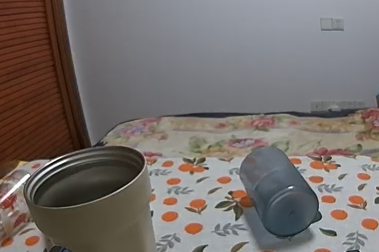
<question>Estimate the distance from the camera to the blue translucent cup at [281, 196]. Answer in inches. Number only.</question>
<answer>11.8</answer>
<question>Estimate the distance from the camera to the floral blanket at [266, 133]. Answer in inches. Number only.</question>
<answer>52.3</answer>
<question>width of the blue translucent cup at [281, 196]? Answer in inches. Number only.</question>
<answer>2.4</answer>
